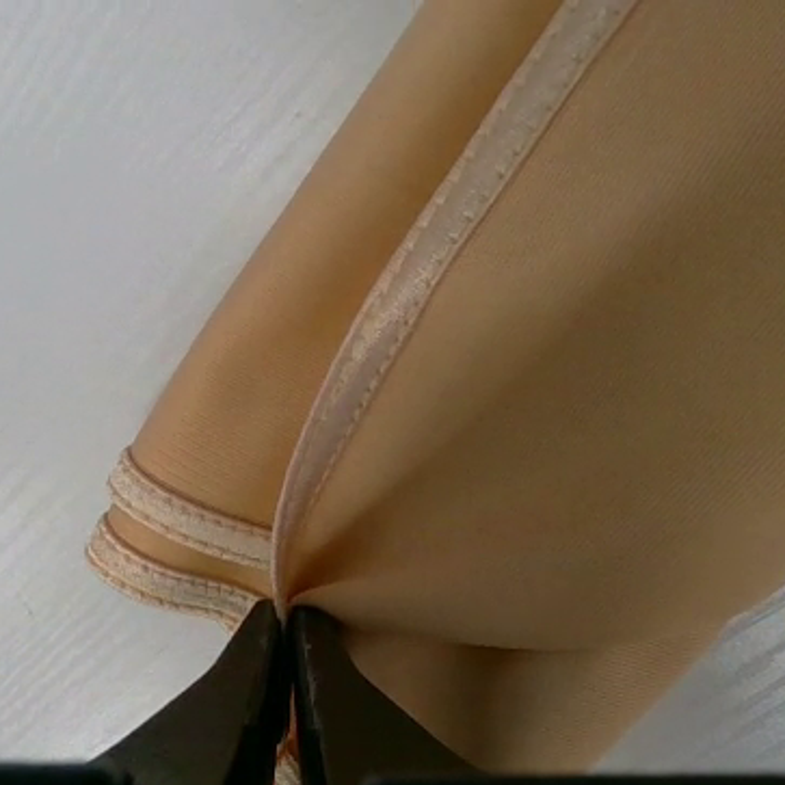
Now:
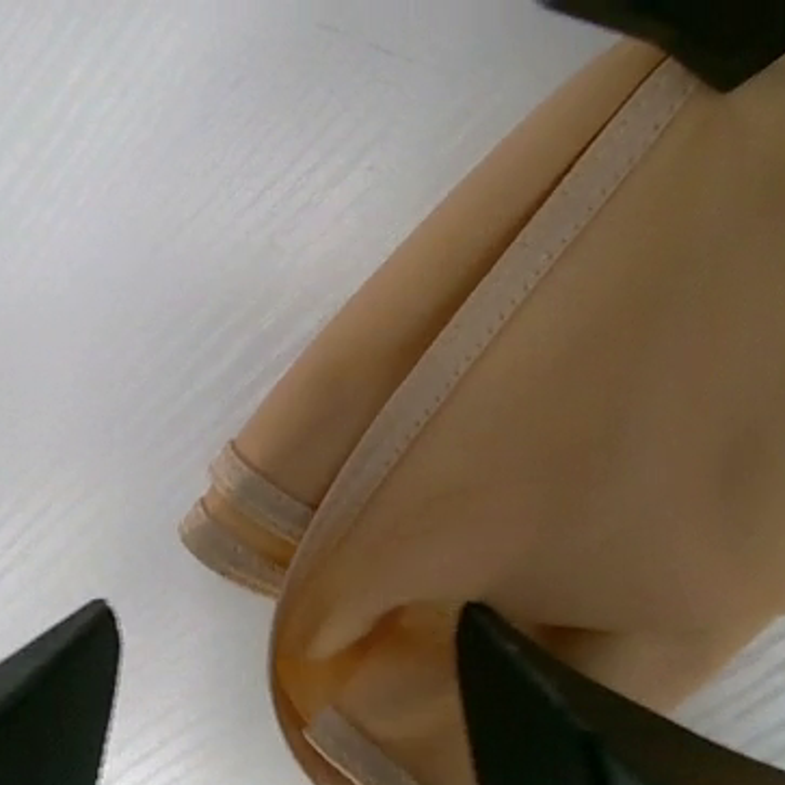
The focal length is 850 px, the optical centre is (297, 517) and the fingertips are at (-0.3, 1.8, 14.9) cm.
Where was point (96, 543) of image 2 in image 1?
[27, 545]
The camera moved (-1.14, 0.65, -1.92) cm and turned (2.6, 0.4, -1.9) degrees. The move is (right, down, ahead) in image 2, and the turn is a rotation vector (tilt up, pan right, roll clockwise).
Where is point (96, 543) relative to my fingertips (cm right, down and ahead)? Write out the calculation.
In image 1: (27, 545)
Lens distortion: small
Without the rotation = (27, 545) rotated by (-2.6, -0.4, 1.9) degrees = (18, 575)
Disparity in x = 18 - 96 = -78 px
Pixels from centre = 18 - 297 = -279 px
Depth = (focal length × move right - pixels from centre × move ahead) / disparity = (850 × (-1.14) - (-279) × (-1.92)) / (-78) = (-969 - 535.68) / (-78) = -1504.68 / (-78) = 19.3 cm
Right of the camera = (x - centre x) × depth / focal length = (96 - 297) × 19.3 / 850 = -4.6 cm
Down from the camera = (y - centre y) × depth / focal length = (543 - 517) × 19.3 / 850 = 0.6 cm
Offset = (right, down, depth) - fingertips = (-4.6, 0.6, 19.3) - (-0.3, 1.8, 14.9) = (-4.3, -1.2, 4.4) cm
Between the fingers? no
